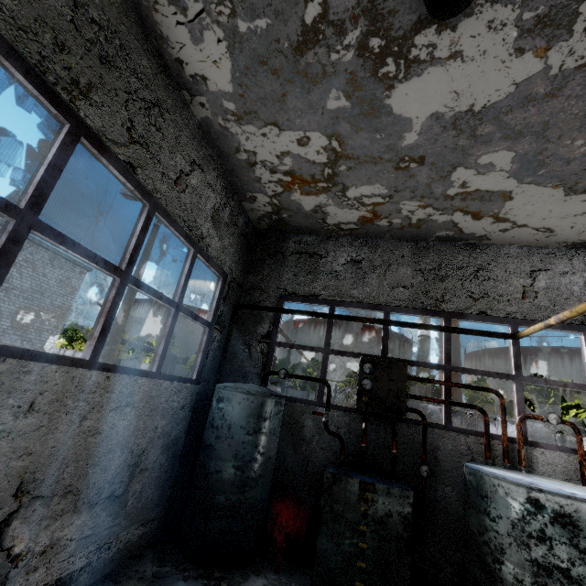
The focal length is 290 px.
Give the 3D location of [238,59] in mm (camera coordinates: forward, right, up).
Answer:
(4035, -750, 3222)

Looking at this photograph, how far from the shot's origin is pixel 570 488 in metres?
4.29

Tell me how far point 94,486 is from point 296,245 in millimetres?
6216

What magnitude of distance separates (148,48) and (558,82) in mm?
5282

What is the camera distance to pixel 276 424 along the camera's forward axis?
557 cm

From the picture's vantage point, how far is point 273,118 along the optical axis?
190 inches

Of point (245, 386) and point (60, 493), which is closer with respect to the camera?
point (60, 493)

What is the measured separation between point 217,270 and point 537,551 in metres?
6.57

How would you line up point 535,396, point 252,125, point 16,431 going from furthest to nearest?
1. point 535,396
2. point 252,125
3. point 16,431

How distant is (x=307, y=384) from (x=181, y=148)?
4058cm

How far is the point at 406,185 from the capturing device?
570cm

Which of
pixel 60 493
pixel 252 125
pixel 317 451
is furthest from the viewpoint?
pixel 317 451

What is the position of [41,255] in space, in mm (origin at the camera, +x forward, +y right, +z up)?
(24891, -21351, 3150)

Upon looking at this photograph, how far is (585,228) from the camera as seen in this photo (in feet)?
19.6

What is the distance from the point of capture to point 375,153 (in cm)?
511

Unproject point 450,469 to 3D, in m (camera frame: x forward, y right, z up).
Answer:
(5.57, 3.00, -3.35)

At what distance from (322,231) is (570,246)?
5614 millimetres

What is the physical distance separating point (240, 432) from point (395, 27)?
6.18 meters

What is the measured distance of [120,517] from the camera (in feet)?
13.9

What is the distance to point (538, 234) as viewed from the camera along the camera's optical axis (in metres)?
6.39

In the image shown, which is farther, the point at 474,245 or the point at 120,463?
the point at 474,245

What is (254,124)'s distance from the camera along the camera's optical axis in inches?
196

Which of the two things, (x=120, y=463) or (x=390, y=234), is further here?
(x=390, y=234)
